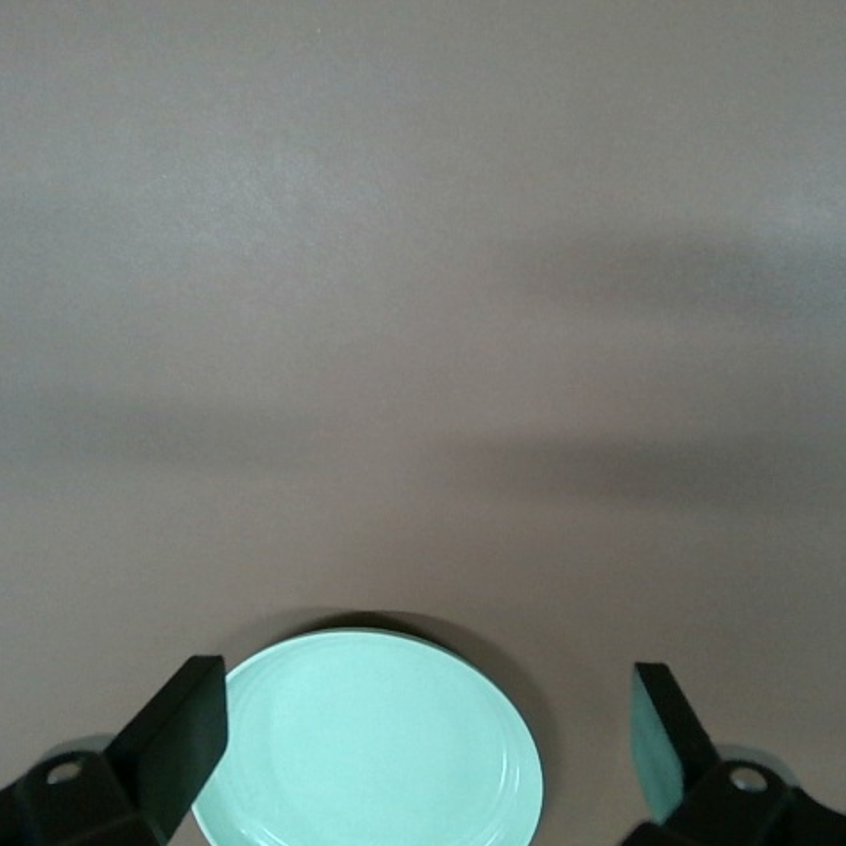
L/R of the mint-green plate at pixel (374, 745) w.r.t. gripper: left
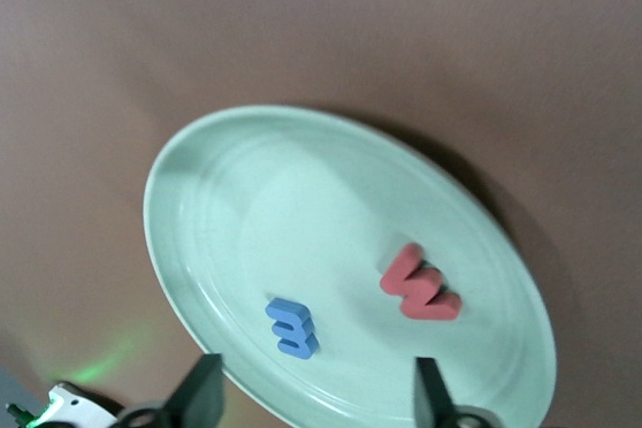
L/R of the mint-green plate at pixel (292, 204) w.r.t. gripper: left
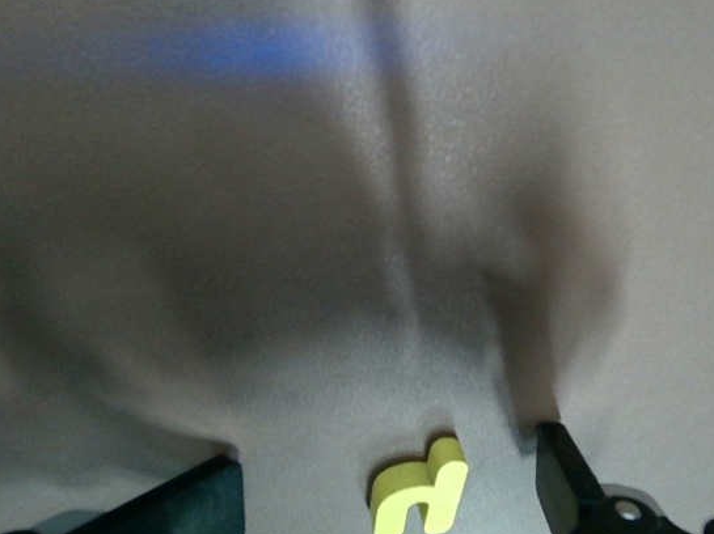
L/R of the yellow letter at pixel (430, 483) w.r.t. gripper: right
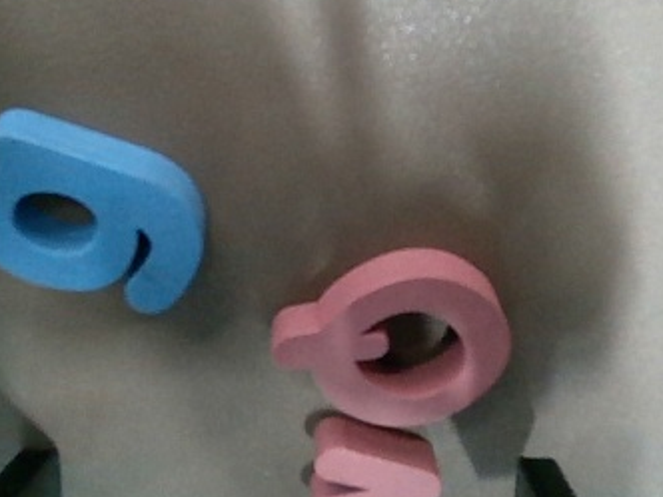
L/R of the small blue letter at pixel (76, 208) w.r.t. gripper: left
